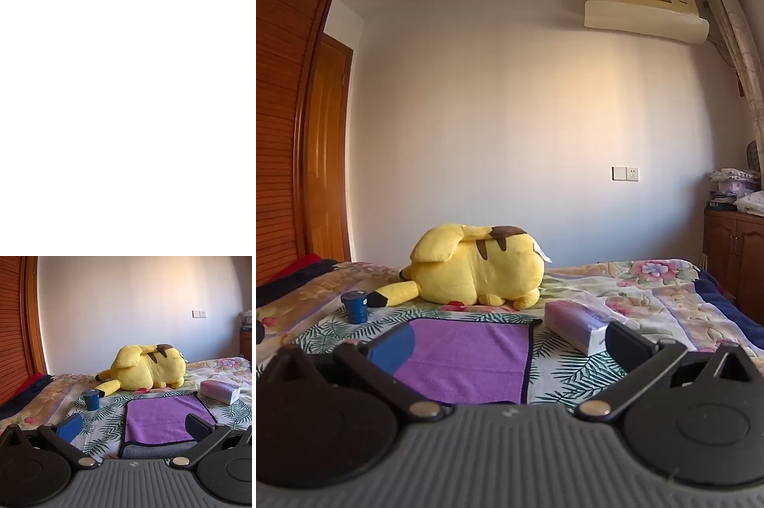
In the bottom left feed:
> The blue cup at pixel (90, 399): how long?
approx. 7.9 cm
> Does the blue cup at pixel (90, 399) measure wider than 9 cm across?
no
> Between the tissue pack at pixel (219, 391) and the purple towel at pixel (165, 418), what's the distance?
approx. 24.1 cm
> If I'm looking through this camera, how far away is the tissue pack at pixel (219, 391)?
approx. 54.3 cm
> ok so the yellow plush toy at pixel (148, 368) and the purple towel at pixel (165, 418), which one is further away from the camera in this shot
the yellow plush toy
